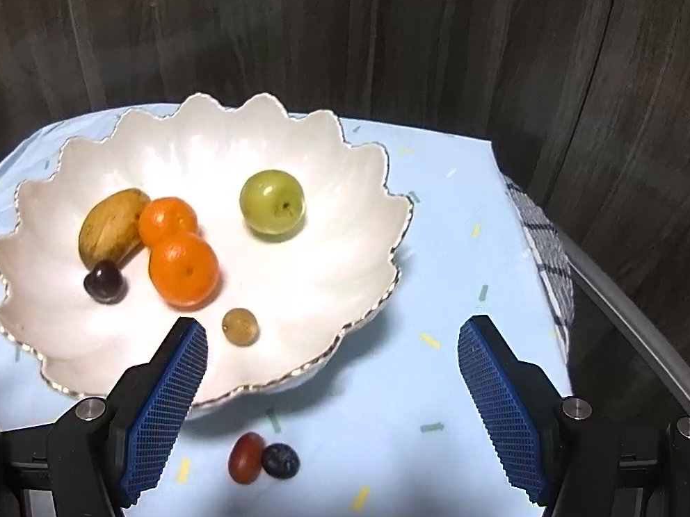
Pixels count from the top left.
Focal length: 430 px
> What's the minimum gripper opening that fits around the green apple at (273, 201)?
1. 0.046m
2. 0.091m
1. 0.046m
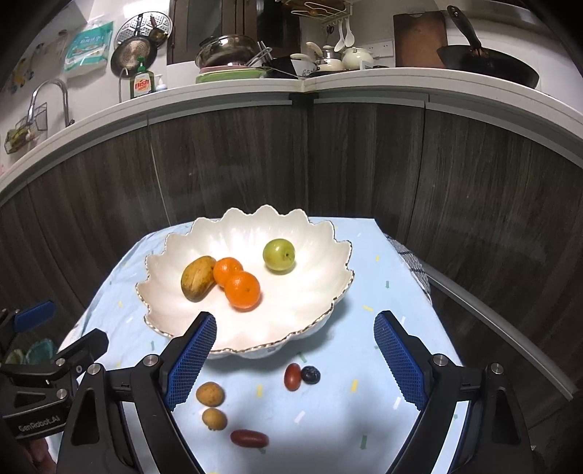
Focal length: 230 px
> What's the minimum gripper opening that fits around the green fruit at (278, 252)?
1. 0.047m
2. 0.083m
1. 0.047m
